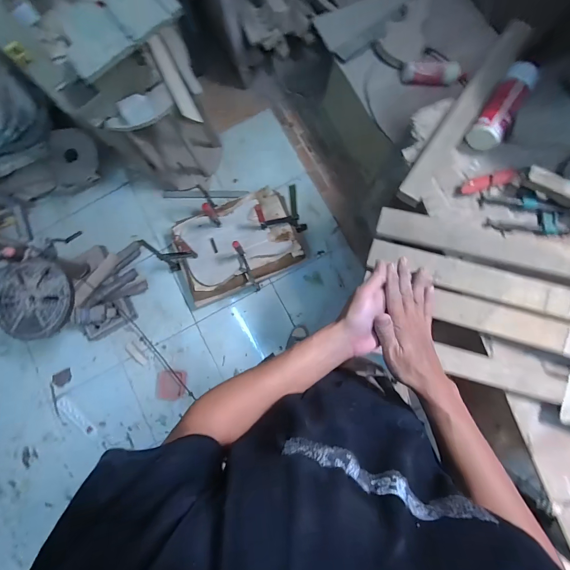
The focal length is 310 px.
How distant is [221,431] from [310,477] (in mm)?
157

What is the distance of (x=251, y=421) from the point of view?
0.37 meters

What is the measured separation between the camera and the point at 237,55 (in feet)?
4.36

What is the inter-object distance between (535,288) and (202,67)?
5.673ft

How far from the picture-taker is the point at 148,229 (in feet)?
5.04

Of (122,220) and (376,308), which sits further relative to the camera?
(122,220)

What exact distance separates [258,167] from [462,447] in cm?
134.7

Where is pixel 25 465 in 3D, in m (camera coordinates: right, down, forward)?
(-1.153, 0.800, 1.338)

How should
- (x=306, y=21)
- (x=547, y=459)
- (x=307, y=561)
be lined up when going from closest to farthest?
(x=307, y=561) < (x=547, y=459) < (x=306, y=21)

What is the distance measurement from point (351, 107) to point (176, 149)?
76.6 cm

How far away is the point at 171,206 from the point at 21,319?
80.2 cm

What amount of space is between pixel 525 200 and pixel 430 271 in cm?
25.6

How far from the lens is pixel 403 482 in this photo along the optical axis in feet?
0.84

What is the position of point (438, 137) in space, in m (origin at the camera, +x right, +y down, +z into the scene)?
(0.340, -0.329, 0.711)

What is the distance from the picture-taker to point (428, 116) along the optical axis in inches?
29.21

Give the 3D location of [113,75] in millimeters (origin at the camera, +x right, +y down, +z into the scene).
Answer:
(-519, -633, 926)

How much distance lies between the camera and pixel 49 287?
1037 mm

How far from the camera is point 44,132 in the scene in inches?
52.34

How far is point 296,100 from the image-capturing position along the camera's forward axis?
154.0 cm

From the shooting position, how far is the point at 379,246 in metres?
0.71

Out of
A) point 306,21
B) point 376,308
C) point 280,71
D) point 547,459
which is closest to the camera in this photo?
point 376,308

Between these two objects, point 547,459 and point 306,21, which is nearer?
point 547,459

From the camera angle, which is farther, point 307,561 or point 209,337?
point 209,337
